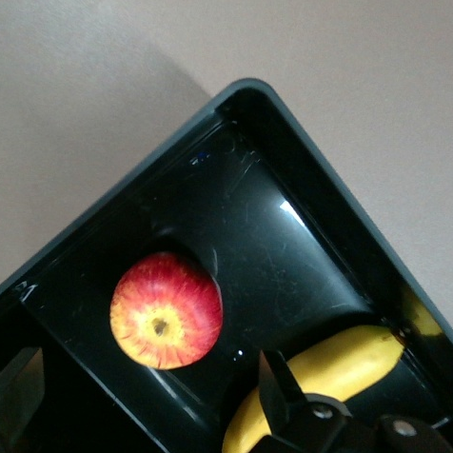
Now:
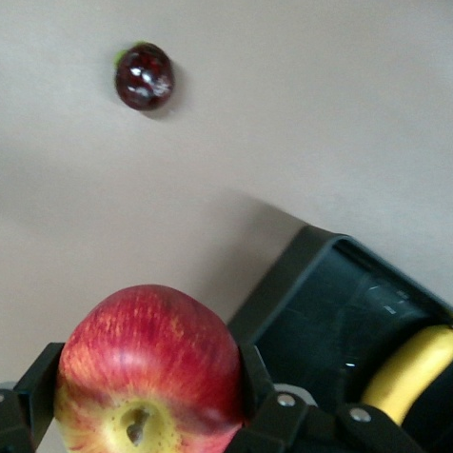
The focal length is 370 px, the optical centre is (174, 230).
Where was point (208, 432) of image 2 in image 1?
moved
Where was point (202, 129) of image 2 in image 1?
out of view
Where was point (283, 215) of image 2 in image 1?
[198, 92]
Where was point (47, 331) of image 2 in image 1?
out of view
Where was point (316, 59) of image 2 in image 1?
out of view
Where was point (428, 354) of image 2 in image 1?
[350, 363]
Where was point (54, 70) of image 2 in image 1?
out of view
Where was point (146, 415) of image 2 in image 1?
moved
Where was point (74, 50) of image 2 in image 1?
out of view
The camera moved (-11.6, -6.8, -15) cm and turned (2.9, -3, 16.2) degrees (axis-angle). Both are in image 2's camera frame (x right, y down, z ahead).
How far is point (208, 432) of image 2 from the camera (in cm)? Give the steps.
Same point in image 1: it moved, so can't triangulate
Estimated depth ~ 12.3 cm
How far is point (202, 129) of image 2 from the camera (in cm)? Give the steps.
Same point in image 1: out of view, so can't triangulate
Estimated depth ~ 39.4 cm
